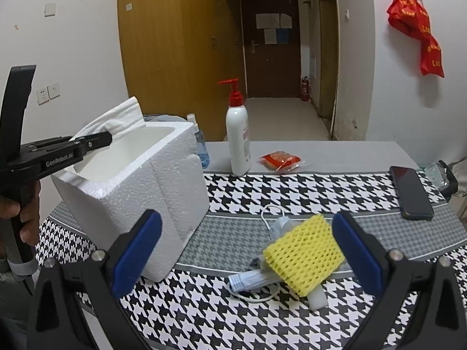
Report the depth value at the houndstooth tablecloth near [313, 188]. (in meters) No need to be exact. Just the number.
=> 0.38
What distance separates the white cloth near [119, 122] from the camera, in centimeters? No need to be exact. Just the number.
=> 23
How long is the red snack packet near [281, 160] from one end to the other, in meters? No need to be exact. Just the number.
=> 0.10
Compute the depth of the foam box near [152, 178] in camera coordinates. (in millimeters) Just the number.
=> 209
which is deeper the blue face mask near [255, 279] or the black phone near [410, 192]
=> black phone
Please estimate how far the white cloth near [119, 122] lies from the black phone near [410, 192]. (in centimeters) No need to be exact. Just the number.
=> 52
